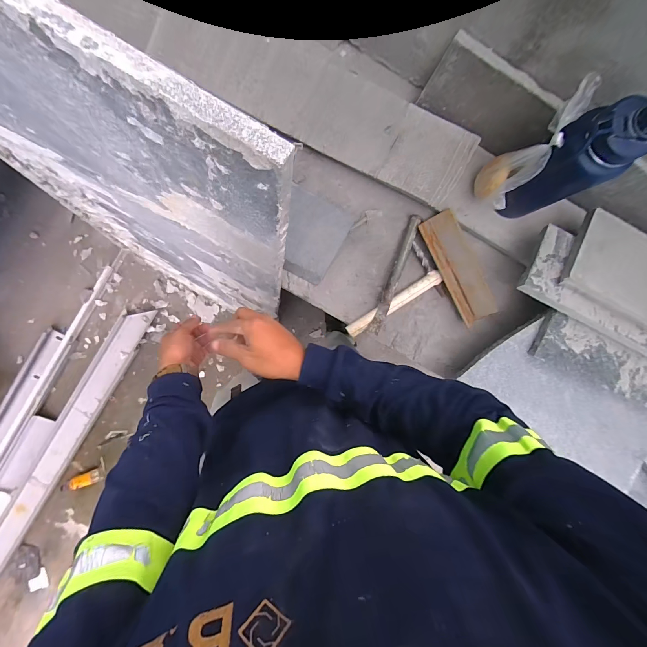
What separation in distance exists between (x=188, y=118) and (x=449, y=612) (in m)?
0.33

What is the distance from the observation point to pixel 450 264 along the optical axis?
0.60m

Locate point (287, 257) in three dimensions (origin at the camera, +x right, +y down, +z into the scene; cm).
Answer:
(-6.8, -12.6, 59.6)

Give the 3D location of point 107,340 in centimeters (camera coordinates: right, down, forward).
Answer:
(-88.8, 7.0, 128.7)

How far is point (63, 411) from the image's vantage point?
133.8 cm

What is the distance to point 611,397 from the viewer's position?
539 millimetres

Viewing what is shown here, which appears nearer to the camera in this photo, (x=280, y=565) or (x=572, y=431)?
(x=280, y=565)

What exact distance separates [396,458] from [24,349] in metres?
1.68

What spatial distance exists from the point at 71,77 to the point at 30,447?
1670 millimetres

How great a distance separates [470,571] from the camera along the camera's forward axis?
0.17 meters

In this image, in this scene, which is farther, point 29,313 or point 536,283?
point 29,313

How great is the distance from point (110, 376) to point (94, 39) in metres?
1.41

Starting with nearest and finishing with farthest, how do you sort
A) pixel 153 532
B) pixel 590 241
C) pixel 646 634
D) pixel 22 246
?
1. pixel 646 634
2. pixel 153 532
3. pixel 590 241
4. pixel 22 246

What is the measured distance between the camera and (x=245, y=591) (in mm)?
181

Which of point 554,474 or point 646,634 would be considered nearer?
point 646,634

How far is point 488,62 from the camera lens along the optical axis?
0.43 m

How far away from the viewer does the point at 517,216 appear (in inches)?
21.50

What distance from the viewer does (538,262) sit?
49.9cm

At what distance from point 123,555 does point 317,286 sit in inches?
18.63

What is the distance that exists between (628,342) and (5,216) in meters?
1.95

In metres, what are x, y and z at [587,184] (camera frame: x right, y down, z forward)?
(0.355, -0.187, 0.420)

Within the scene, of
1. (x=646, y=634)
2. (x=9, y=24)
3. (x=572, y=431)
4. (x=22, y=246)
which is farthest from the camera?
(x=22, y=246)

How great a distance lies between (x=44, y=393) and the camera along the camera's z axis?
1.32m
